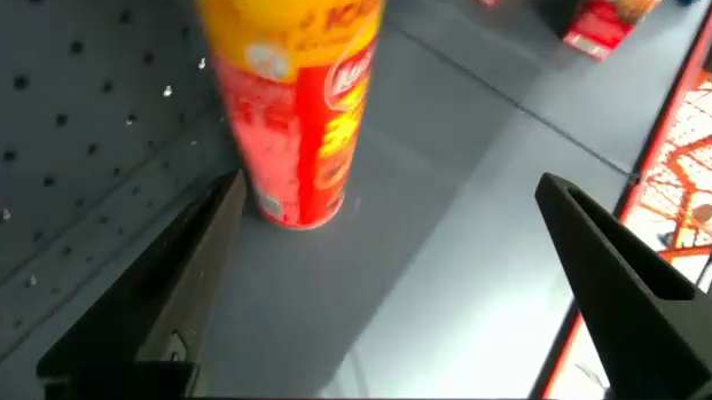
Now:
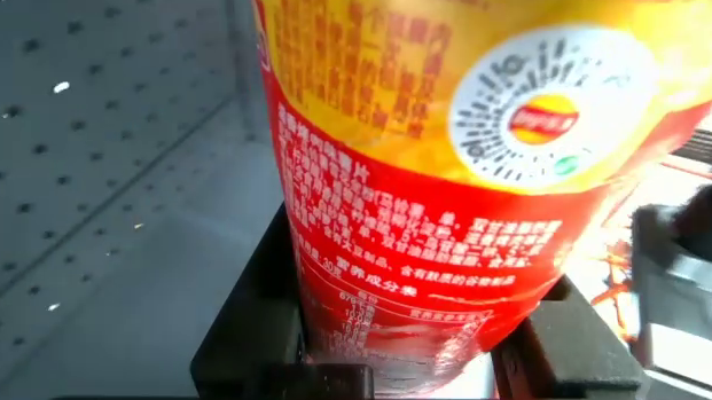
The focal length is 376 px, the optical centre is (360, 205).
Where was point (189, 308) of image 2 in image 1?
hidden
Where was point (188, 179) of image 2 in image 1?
hidden
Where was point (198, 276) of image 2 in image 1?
hidden
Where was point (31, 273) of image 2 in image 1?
[200, 122]
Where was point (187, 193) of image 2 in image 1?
hidden
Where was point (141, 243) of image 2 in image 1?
hidden
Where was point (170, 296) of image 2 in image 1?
hidden
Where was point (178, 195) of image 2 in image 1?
hidden
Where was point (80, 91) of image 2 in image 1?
out of view
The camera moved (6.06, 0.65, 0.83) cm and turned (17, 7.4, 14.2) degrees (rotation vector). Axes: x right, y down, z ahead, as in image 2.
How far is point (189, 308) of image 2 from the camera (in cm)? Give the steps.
In image 1: hidden, so can't triangulate
Estimated depth ≈ 26.7 cm
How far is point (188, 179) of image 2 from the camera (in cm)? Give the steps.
In image 1: hidden, so can't triangulate
Estimated depth ≈ 32.9 cm
